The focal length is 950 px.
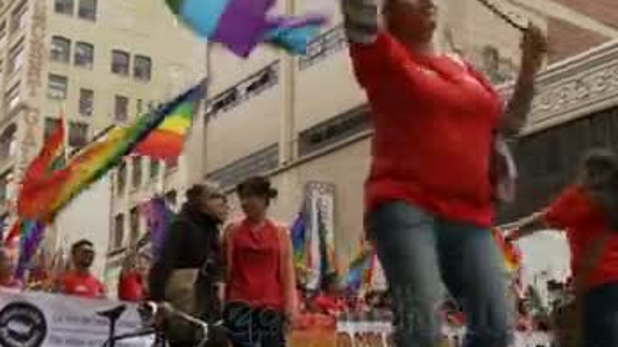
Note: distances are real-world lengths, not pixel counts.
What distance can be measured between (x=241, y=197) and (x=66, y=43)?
2405 inches

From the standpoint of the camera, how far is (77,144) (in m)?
60.7

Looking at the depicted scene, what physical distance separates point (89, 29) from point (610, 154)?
206 feet

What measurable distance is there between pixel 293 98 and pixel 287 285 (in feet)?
88.9

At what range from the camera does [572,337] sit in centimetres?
599

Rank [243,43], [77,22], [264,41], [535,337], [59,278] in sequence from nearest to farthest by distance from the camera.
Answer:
1. [243,43]
2. [264,41]
3. [59,278]
4. [535,337]
5. [77,22]

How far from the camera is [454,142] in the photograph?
3.49 meters

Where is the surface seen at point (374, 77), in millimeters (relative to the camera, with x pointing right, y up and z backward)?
(239, 351, -3448)

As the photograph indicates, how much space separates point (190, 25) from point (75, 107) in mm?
60046

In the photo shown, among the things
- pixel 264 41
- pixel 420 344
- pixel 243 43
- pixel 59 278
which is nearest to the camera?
pixel 420 344

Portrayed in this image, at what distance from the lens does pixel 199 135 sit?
39.7 metres

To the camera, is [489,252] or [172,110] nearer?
[489,252]

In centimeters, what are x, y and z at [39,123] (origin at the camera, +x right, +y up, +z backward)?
(-1724, 322, -6200)

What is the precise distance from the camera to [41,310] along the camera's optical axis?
898 centimetres

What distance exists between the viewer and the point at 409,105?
3.47m

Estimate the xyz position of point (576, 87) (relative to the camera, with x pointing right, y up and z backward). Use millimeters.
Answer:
(6651, 2141, -23301)

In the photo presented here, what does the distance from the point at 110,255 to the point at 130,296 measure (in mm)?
39472

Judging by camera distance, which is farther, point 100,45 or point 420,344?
point 100,45

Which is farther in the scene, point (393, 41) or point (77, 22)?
point (77, 22)

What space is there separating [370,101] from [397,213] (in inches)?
18.8

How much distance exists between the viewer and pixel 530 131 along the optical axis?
24321mm

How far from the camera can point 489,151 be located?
3.74 m

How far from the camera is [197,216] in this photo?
20.1 ft
